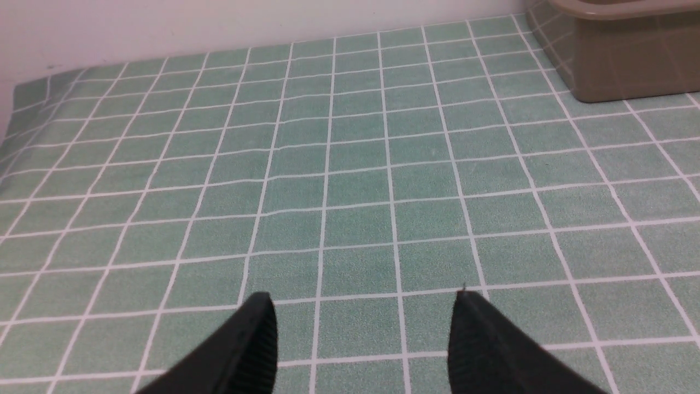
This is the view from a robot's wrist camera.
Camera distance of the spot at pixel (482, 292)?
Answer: 27.9 cm
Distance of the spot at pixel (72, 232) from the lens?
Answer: 36.1 cm
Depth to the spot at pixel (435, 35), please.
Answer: 52.4 cm
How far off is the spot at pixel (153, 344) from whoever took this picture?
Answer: 28.1 cm
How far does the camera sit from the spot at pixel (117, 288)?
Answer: 31.6 cm
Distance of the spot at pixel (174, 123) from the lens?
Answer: 45.8 cm
